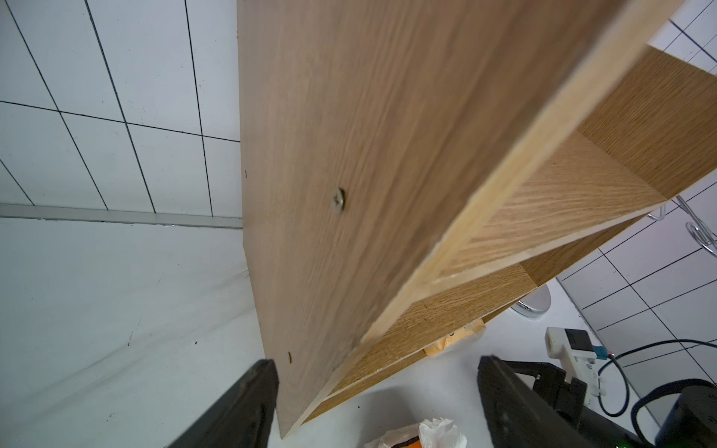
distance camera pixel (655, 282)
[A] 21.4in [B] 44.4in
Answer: [A] 21.4in
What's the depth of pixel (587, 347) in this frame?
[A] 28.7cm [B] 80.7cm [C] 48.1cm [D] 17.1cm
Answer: [A] 28.7cm
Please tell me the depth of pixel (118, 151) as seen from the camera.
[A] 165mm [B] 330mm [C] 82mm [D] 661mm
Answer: [B] 330mm
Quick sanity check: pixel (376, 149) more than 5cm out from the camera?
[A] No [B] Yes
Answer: [B] Yes
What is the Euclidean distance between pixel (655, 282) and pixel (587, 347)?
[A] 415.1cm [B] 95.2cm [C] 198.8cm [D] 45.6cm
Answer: [D] 45.6cm
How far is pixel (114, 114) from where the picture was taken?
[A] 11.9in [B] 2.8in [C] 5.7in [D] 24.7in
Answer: [A] 11.9in
